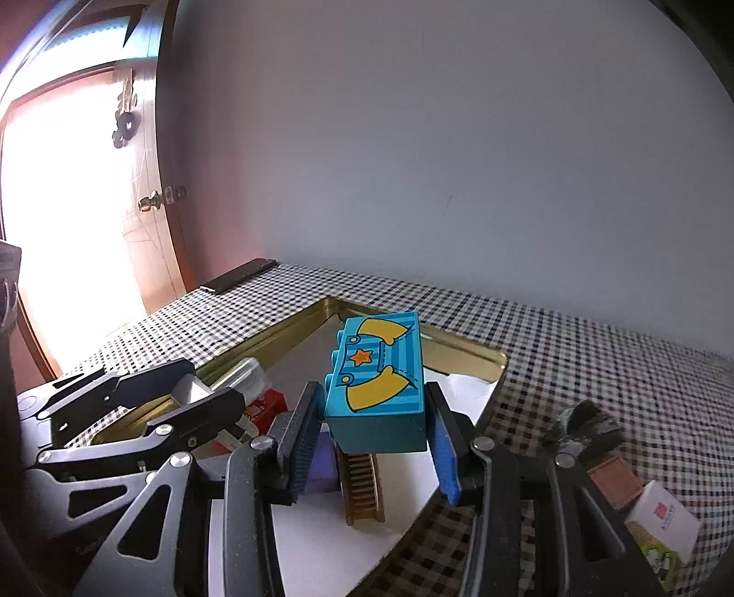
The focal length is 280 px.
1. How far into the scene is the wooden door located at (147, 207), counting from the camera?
58.2 cm.
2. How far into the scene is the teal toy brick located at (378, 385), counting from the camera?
10.6 cm.
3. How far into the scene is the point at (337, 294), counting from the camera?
41.7 cm.
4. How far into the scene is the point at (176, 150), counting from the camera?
65.7 cm.
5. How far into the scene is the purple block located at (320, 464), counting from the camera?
15.3 cm.
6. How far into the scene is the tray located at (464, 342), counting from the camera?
21.1 cm.
